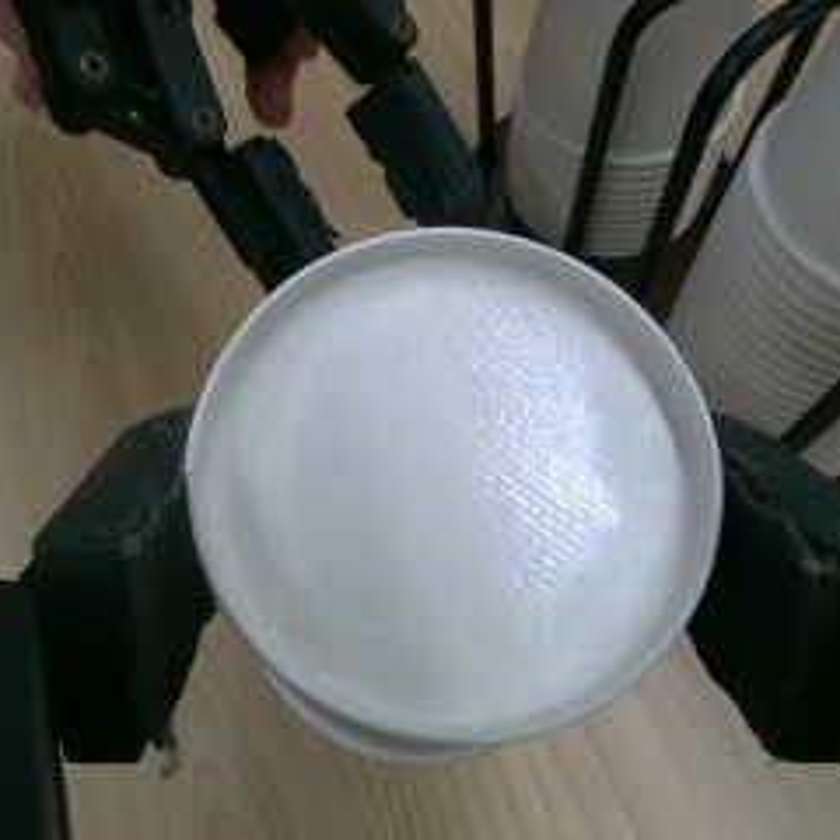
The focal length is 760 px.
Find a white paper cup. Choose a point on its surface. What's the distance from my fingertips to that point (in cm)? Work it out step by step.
Where the fingertips would meet: at (432, 478), depth ≈ 11.2 cm
White paper cup: at (453, 467), depth ≈ 8.3 cm
Forward = object depth - fingertip depth = 8.3 - 11.2 = -2.9 cm
Right of the fingertips ≈ 0.0 cm
Down from the fingertips ≈ -0.3 cm
Total distance = √(forward² + right² + down²) = √((-2.9)² + 0.0² + (-0.3)²) = 2.9 cm
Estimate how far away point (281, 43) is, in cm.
20.1
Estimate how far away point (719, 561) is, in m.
0.09
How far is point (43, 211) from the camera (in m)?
0.34
